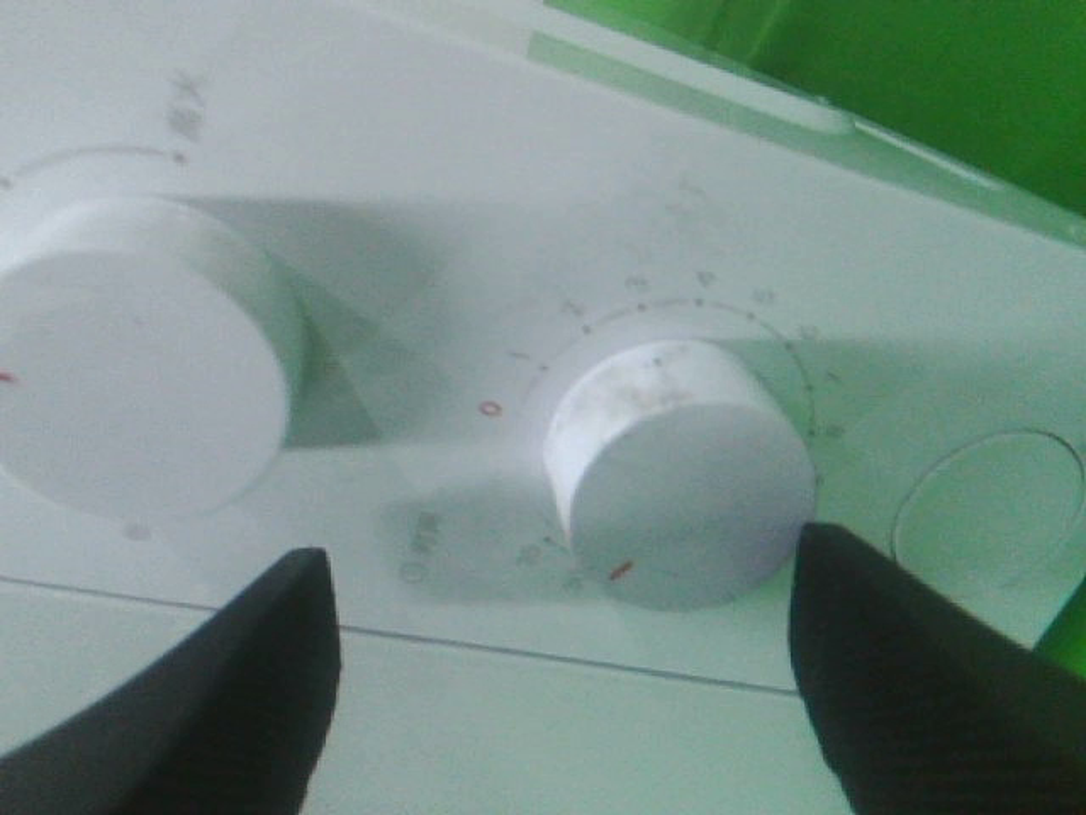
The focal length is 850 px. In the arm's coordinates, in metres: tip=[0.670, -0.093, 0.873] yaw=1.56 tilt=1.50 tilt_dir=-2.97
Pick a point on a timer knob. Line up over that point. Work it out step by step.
Timer knob: at (679, 476)
Going straight down, the gripper lands at: (544, 596)
Gap right in the image: about 0.024 m
Gap up in the image: about 0.003 m
Image right, in the arm's axes = (cos(yaw), sin(yaw)) = (cos(1.56), sin(1.56)) = (0.011, 1.000)
Image up, in the arm's axes = (-sin(yaw), cos(yaw)) = (-1.000, 0.011)
Move = gap right * image right + gap up * image up = 0.024 * (0.011, 1.000) + 0.003 * (-1.000, 0.011) = (-0.003, 0.024) m
Goal = tip + move = (0.670, -0.093) + (-0.003, 0.024) = (0.667, -0.069) m
Distance to move = sqrt((-0.003)^2 + 0.024^2) = 0.024 m
Lined up to begin with (within 0.02 m)? 0.024 >= 0.02, so no
